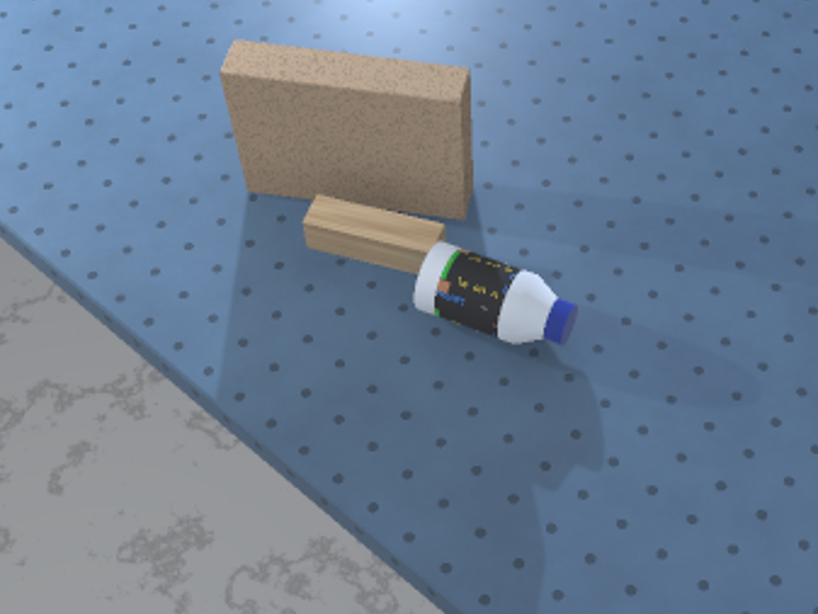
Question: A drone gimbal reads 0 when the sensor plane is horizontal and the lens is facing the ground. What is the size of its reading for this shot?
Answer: 37 deg

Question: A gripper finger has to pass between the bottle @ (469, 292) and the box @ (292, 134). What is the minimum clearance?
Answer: 1.9 in

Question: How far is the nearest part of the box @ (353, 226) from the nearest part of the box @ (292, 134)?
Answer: 0.7 in

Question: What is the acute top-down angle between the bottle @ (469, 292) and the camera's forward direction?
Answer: 59 deg

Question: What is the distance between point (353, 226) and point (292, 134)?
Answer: 3.1 in

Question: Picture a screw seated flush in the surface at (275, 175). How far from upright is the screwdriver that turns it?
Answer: 90 deg

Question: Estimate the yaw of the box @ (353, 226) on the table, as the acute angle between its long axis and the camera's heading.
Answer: 66 deg

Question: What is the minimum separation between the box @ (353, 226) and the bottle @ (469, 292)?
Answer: 0.2 in

